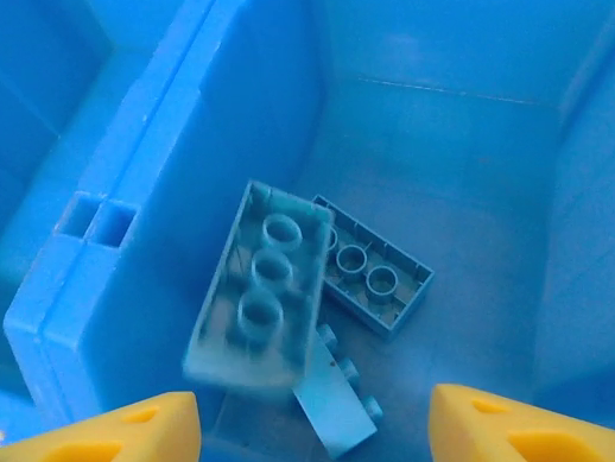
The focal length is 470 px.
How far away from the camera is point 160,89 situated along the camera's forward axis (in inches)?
5.38

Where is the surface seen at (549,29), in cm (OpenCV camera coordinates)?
(10.6, -8.9, 20.3)

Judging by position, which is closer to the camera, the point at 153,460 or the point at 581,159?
the point at 153,460

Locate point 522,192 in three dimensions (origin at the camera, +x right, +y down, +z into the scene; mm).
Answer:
(104, -18, 223)

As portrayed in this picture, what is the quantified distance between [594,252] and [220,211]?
0.132m

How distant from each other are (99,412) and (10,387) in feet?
0.238

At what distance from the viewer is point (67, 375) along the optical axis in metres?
0.113

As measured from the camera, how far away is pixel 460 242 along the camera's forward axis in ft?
0.712

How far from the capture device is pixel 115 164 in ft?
0.415

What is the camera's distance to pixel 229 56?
14.8cm

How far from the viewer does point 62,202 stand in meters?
0.258

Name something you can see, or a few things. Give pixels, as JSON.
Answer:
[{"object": "largest", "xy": [260, 288]}]

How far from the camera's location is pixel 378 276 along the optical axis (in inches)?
7.75

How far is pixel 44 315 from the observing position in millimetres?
110

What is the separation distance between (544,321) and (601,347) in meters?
0.055

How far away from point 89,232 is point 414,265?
126mm

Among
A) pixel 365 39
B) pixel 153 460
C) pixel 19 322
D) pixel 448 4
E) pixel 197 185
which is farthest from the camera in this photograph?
pixel 365 39

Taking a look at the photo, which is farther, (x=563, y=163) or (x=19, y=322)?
(x=563, y=163)
